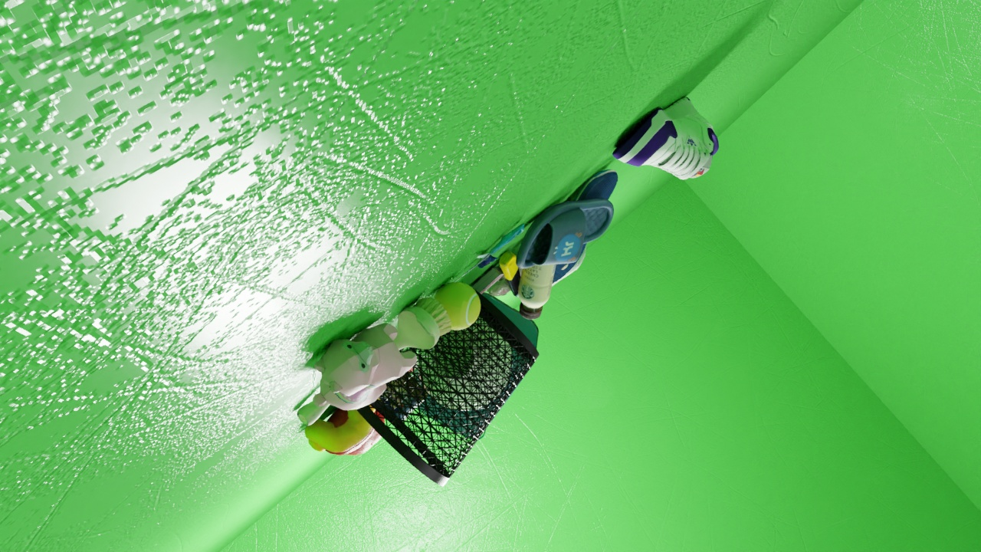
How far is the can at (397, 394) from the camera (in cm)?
124.7
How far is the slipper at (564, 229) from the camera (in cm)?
109.0
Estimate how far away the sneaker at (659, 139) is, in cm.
103.8
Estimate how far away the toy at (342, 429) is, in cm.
128.6
